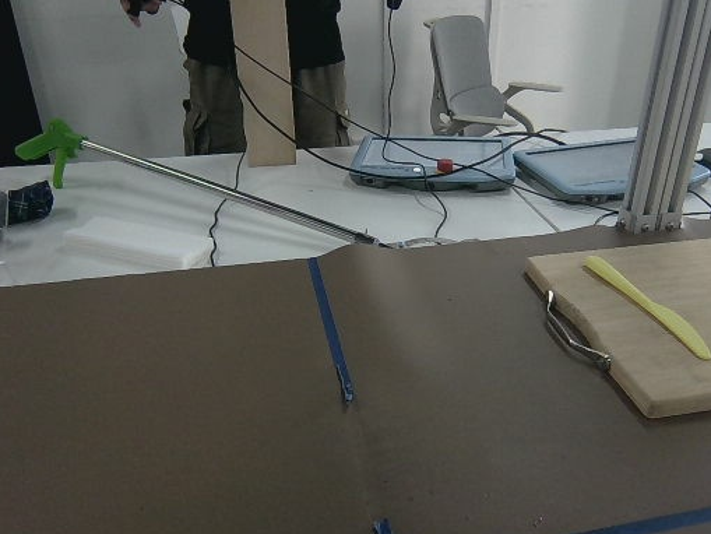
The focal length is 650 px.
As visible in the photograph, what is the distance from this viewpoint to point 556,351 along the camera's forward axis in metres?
0.545

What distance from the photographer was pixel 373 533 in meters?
0.388

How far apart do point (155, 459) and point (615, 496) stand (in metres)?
0.306

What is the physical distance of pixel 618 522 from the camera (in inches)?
15.24

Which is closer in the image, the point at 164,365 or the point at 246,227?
the point at 164,365

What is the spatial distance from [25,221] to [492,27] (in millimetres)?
2012

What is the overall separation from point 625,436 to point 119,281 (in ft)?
1.611

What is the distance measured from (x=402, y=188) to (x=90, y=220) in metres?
0.517

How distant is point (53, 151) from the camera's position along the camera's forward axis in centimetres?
115.9

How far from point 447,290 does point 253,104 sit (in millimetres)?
710

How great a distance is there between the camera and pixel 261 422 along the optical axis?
477 mm

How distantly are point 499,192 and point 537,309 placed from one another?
1.837 ft

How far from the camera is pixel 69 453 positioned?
45.6cm

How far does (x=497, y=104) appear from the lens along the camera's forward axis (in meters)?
2.317

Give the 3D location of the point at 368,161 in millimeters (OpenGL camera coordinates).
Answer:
(23, 192, -1191)

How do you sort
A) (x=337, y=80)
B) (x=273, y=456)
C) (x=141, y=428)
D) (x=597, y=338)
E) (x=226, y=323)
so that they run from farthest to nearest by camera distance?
(x=337, y=80) → (x=226, y=323) → (x=597, y=338) → (x=141, y=428) → (x=273, y=456)

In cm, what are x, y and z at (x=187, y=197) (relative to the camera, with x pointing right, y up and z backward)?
(-28.6, 11.8, -113.2)

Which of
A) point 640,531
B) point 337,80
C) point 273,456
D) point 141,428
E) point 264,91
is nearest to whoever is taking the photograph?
point 640,531

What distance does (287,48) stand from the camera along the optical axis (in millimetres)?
1176

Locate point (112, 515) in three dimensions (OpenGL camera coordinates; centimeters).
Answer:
(-15.1, -15.4, -40.8)

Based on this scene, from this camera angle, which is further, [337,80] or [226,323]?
[337,80]

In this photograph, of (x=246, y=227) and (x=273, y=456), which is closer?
(x=273, y=456)

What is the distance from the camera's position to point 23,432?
18.75 inches
